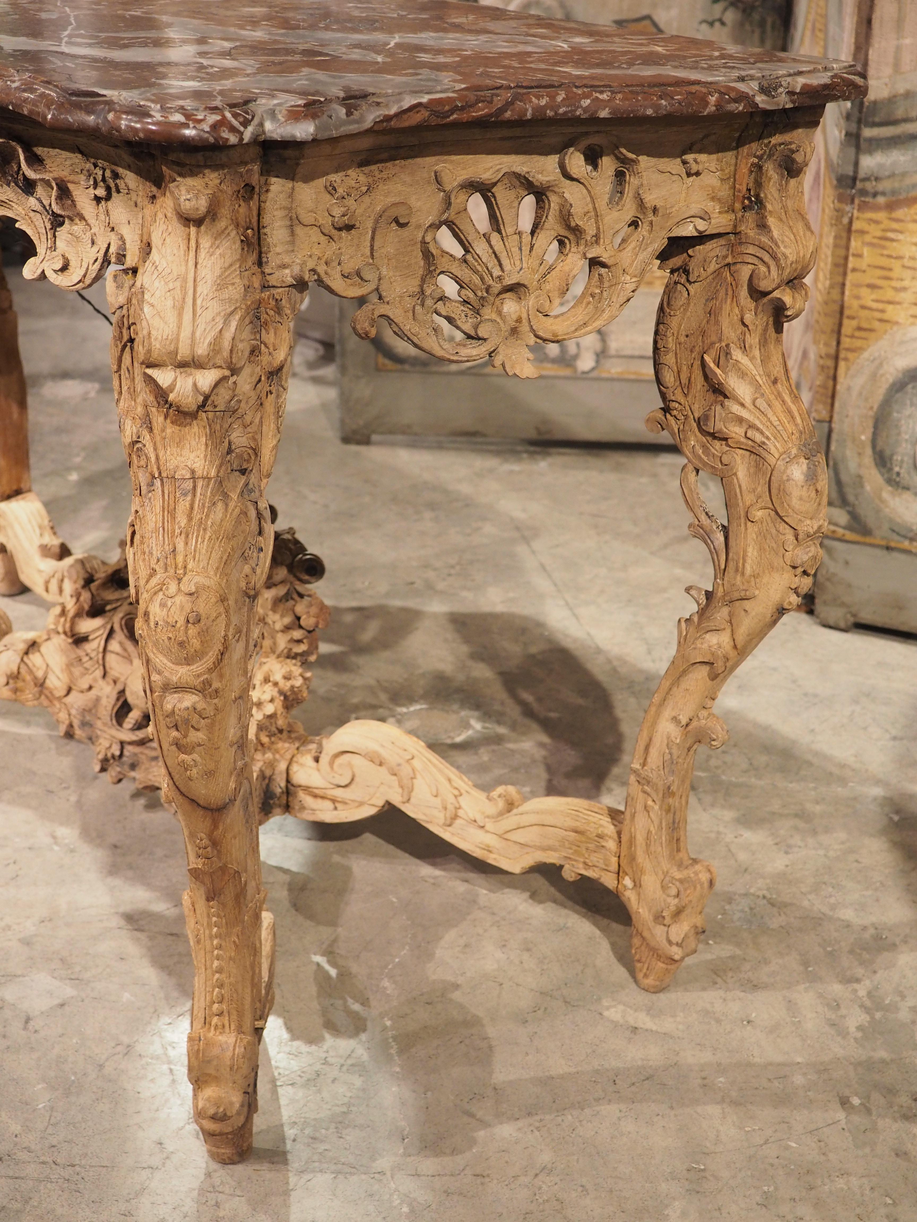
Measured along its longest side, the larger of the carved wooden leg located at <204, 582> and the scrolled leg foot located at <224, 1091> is the carved wooden leg.
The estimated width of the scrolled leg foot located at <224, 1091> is 0.05 metres.
